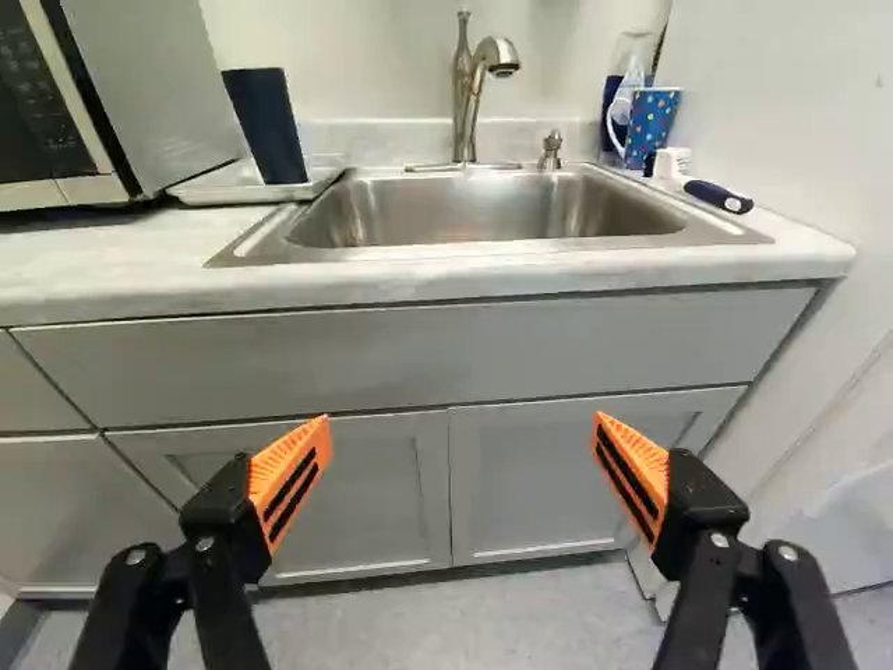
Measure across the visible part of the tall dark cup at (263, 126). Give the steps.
Real span ≈ 7.7 cm
Opposite edges: (243, 131), (294, 119)
Apparent span = √((294 - 243)² + (131 - 119)²) = 52 px
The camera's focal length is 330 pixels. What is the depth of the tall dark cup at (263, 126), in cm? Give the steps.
Distance = focal length · real span / apparent span = 330 · 7.7 / 52 = 48.9 cm
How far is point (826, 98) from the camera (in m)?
0.38
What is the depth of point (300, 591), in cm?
78.1
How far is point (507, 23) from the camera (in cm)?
67.4
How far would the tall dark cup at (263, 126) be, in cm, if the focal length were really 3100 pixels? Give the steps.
Distance = focal length · real span / apparent span = 3100 · 7.7 / 52 = 459.0 cm
